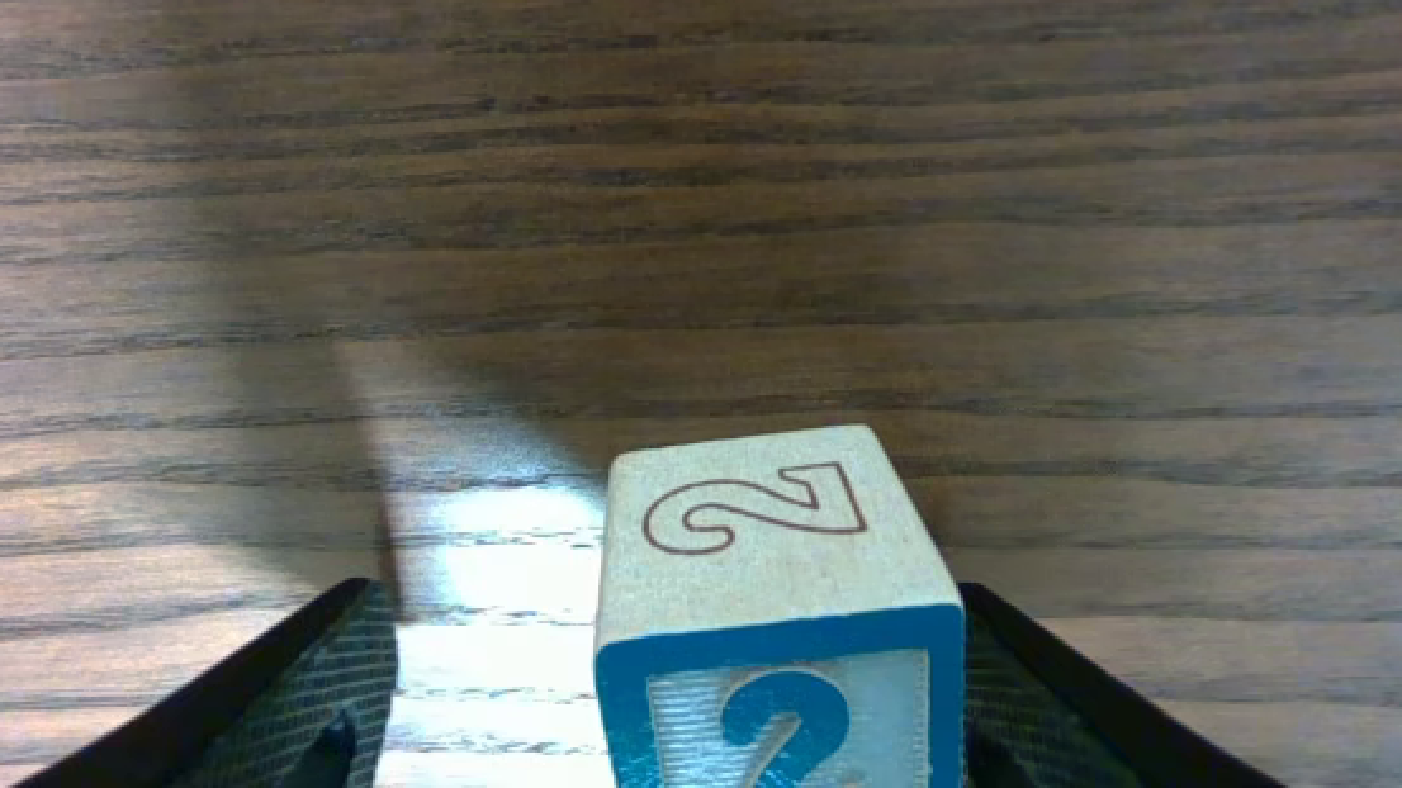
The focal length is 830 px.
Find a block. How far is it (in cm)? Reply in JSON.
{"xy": [782, 611], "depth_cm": 6.3}
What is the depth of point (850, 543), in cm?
7.0
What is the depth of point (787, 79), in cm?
7.9
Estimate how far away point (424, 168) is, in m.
0.08
